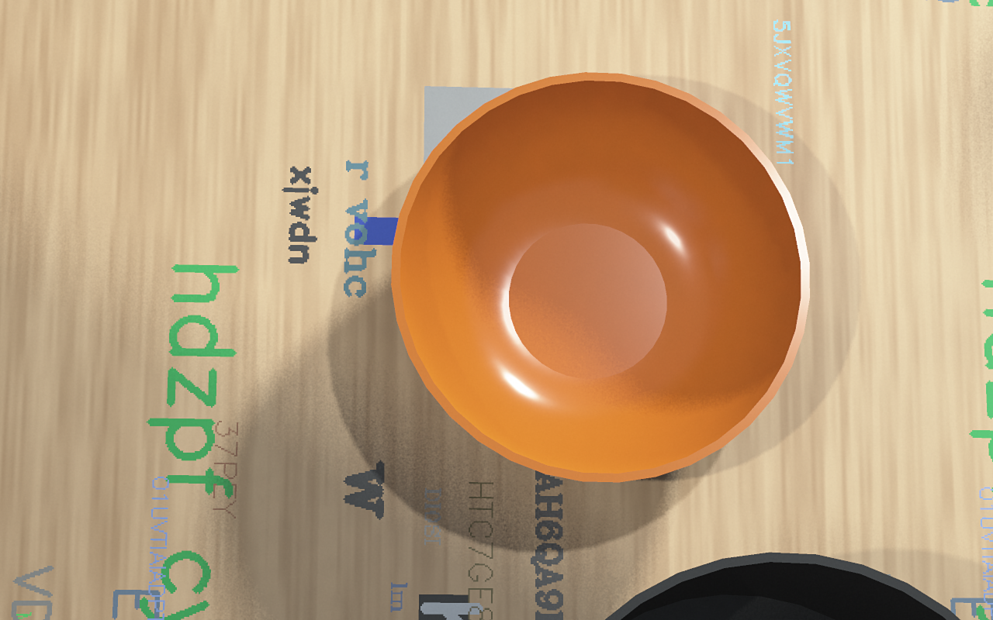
**How far apart, point to point, are the spot at pixel x=768, y=278 and the spot at pixel x=752, y=567?
a. 4.8 inches b. 16.5 inches c. 30.5 inches d. 8.9 inches**
a.

**What depth would a depth sensor at the camera report for the bowl at x=600, y=277?
a. 52.8 inches b. 88.6 inches c. 148.7 inches d. 31.4 inches**
d.

**Compared with the spot at pixel x=873, y=115, is the spot at pixel x=752, y=567 farther from the camera?
a. Yes b. No**
b.

